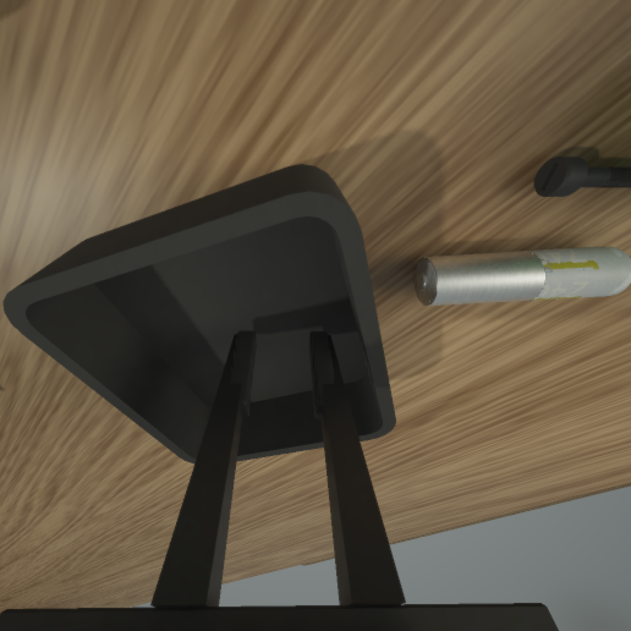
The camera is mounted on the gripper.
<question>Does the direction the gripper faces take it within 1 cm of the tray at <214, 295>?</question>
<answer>No.</answer>
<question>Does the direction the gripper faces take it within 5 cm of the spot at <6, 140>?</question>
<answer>No.</answer>
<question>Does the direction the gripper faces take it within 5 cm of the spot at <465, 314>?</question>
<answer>No.</answer>
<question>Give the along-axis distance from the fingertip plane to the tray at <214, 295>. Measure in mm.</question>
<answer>7 mm.</answer>
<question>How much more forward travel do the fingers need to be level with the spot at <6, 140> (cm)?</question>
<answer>1.1 cm.</answer>
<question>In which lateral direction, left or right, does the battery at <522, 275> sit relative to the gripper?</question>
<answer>Right.</answer>
